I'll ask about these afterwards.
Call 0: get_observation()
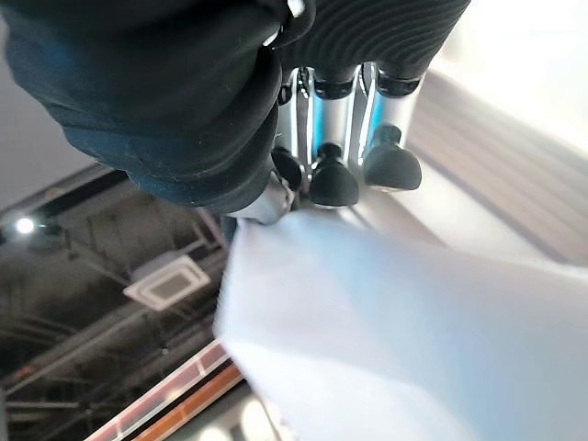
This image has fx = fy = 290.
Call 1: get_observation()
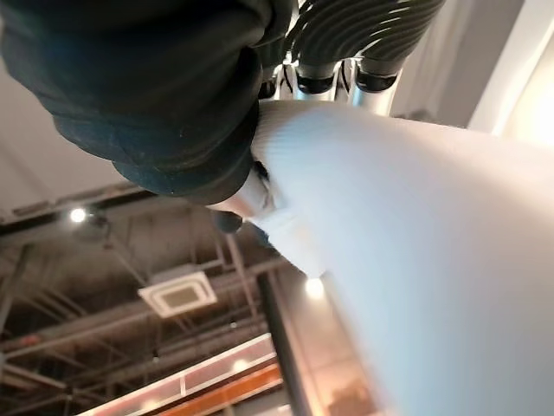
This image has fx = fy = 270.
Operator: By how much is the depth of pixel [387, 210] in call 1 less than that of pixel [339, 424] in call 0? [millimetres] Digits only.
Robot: 24
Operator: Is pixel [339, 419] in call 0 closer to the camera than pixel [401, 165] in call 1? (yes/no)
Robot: no
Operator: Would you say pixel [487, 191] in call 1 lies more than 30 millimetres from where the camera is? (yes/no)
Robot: yes
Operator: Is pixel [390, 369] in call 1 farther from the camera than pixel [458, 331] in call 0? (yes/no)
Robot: no
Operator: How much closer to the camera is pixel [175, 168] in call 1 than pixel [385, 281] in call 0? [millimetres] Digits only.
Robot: 27
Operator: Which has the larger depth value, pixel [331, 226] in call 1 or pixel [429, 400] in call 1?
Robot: pixel [331, 226] in call 1
